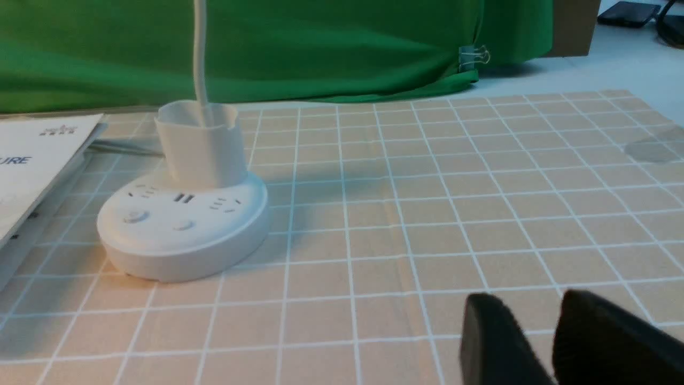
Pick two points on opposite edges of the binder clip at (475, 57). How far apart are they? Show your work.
True size: about 4.1 cm
Edge pixels: (458, 59), (490, 57)
Size in pixels = sqrt((490 - 458)^2 + (59 - 57)^2) = 32 px
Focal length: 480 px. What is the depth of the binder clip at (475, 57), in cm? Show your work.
Distance = focal length * true size / size in pixels = 480 * 4.1 / 32 = 61.5 cm
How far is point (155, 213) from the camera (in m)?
0.377
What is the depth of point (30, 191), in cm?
39.6
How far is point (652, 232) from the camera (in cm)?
39.0
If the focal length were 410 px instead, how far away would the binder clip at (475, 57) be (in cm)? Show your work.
Distance = focal length * true size / size in pixels = 410 * 4.1 / 32 = 52.5 cm
